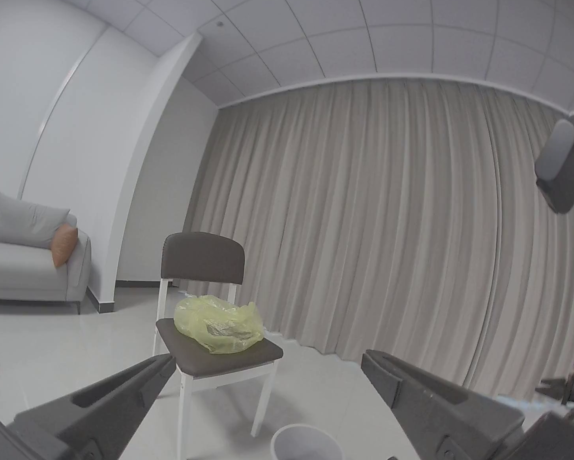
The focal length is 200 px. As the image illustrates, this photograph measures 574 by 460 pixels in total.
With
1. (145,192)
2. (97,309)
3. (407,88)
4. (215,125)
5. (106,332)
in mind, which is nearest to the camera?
(106,332)

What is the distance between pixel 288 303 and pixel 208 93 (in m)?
3.220

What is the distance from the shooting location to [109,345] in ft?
2.770

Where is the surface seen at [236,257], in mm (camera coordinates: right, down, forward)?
(-231, 124, 916)

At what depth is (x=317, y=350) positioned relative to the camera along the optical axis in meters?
1.678

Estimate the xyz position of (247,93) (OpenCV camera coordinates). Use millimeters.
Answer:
(-536, -2039, 2736)

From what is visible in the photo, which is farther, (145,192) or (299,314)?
(145,192)

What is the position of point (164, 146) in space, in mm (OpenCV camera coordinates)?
(-1576, -1143, 2322)

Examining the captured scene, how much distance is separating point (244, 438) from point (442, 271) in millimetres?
1696

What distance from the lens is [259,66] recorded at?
2.202 metres

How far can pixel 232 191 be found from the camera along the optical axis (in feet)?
8.098

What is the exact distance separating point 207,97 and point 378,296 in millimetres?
3555

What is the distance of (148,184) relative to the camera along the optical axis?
2183mm

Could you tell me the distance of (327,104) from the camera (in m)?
2.229

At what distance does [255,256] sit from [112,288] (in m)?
1.420

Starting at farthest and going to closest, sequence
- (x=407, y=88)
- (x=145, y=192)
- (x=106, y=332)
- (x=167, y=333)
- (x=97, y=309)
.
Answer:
(x=145, y=192) → (x=407, y=88) → (x=97, y=309) → (x=106, y=332) → (x=167, y=333)

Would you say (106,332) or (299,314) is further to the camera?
(299,314)

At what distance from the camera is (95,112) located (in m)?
1.456

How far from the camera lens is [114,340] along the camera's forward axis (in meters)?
0.912

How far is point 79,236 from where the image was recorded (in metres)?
1.047

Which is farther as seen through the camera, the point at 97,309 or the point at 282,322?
the point at 282,322

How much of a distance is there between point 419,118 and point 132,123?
2745 mm

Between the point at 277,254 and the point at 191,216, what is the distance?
1.490 meters
